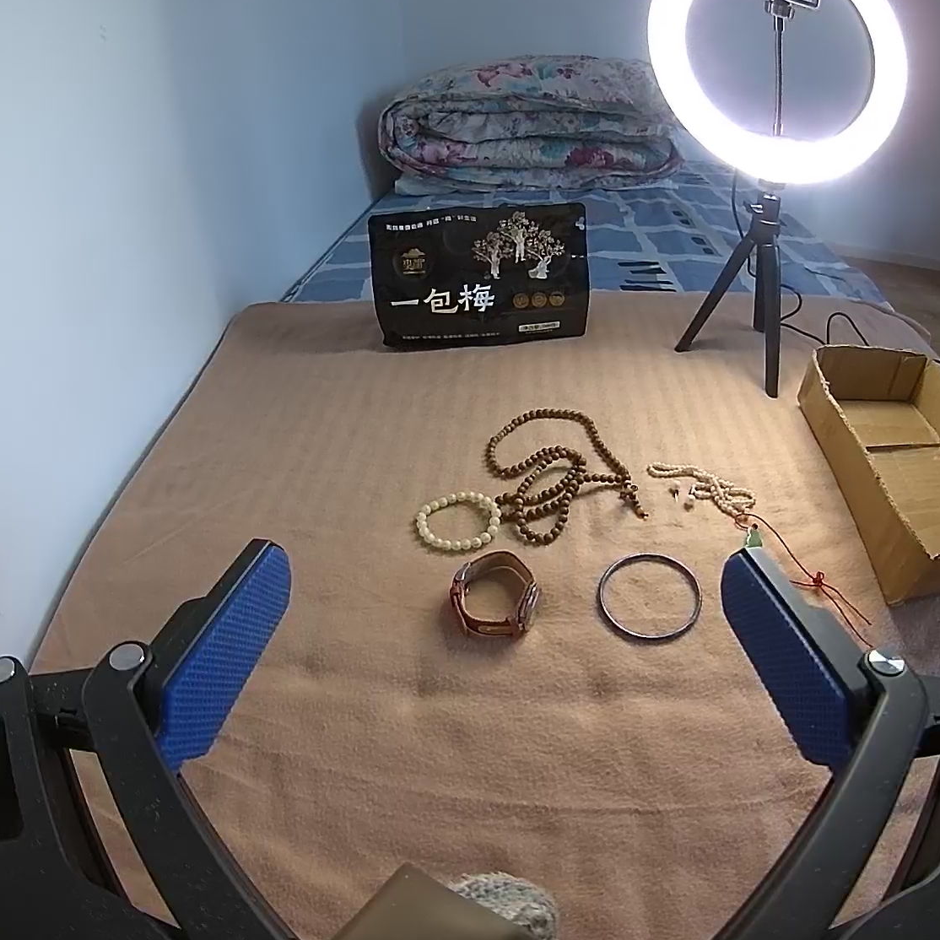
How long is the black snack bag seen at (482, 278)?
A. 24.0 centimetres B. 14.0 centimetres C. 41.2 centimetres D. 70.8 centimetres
A
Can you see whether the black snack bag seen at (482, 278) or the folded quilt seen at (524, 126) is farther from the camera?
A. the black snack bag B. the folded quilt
B
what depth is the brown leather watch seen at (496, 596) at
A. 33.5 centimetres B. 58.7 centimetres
A
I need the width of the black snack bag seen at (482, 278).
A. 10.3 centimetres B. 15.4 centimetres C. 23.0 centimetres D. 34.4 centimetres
B
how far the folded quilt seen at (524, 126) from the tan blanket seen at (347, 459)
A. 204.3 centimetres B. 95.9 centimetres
B
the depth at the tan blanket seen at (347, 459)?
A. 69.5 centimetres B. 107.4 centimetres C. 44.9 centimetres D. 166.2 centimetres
C
